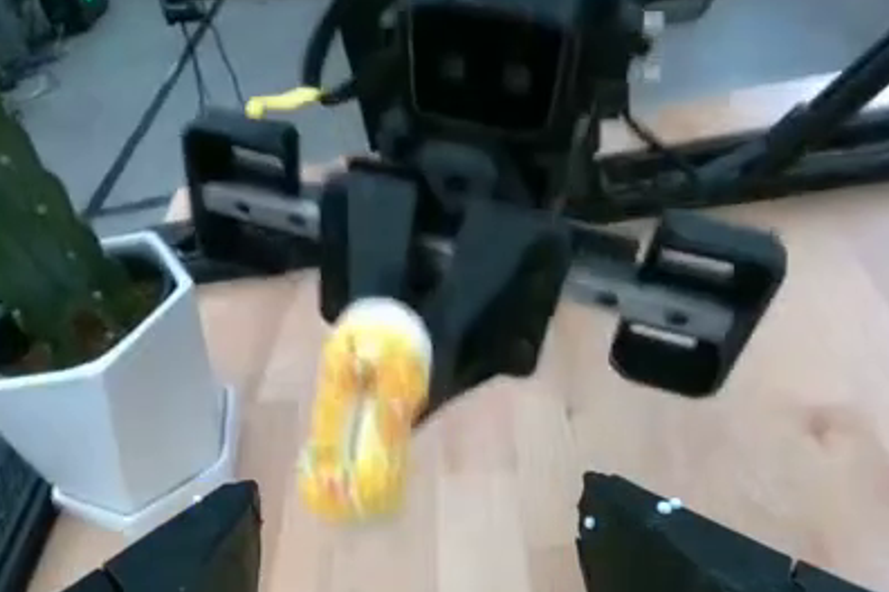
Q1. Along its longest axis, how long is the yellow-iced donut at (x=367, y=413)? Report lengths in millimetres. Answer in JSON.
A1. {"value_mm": 55}

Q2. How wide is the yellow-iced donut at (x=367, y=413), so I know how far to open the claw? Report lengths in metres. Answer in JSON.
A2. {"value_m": 0.023}

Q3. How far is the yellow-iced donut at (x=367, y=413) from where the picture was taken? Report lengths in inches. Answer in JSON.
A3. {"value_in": 6.4}

